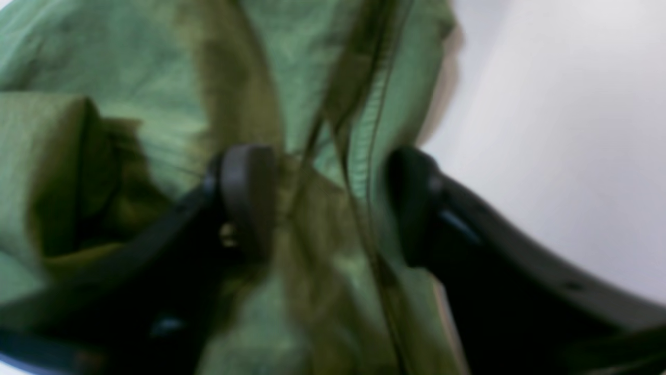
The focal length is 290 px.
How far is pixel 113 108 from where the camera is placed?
0.094 m

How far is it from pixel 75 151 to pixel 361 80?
0.300ft

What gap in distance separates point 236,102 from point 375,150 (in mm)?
48

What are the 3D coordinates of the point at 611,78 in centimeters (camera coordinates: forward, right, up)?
(11.0, 10.9, 4.3)

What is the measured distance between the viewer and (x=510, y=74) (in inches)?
4.44

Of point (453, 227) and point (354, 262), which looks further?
point (354, 262)

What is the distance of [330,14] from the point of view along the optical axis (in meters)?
0.092

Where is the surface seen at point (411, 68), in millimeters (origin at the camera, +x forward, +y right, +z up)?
(97, 26, 41)

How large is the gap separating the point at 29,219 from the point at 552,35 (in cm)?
18.5

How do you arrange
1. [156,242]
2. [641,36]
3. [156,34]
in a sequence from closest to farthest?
[156,242] → [156,34] → [641,36]

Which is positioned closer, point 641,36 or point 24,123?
point 24,123

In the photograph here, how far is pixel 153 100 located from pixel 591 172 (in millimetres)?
162

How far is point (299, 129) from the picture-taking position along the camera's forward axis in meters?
0.095

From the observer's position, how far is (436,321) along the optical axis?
3.84 inches

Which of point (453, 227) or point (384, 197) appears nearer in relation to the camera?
point (453, 227)

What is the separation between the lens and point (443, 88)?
0.375 feet

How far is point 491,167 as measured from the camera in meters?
0.113

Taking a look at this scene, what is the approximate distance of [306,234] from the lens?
10.0 cm

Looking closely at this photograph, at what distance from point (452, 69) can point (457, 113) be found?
0.059 feet

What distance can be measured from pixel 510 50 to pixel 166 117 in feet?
0.425

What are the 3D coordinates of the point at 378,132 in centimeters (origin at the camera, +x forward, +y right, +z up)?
(9.8, 1.5, 1.9)

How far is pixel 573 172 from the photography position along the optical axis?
11.1cm

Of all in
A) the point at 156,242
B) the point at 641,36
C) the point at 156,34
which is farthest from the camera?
the point at 641,36
